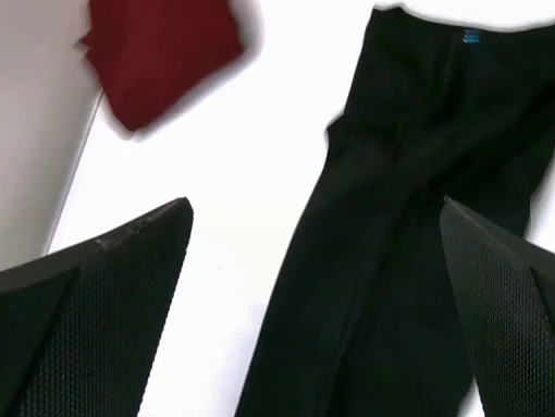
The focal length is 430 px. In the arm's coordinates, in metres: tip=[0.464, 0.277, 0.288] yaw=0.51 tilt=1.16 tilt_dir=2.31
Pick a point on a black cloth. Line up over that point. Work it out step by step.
Black cloth: at (456, 112)
Spot straight below the gripper: (465, 236)
Error right in the picture ≈ 0.001 m
Error up in the picture ≈ 0.112 m
Picture right, in the arm's axes = (cos(yaw), sin(yaw)) = (cos(0.51), sin(0.51)) = (0.873, 0.488)
Picture up, in the arm's axes = (-sin(yaw), cos(yaw)) = (-0.488, 0.873)
Move = error right × picture right + error up × picture up = 0.001 × (0.873, 0.488) + 0.112 × (-0.488, 0.873) = (-0.054, 0.098) m
Goal = tip + move = (0.464, 0.277) + (-0.054, 0.098) = (0.410, 0.375) m
Distance to move = √((-0.054)² + 0.098²) = 0.112 m
Lined up to begin with (within 0.02 m)? 0.112 ≥ 0.02, so no
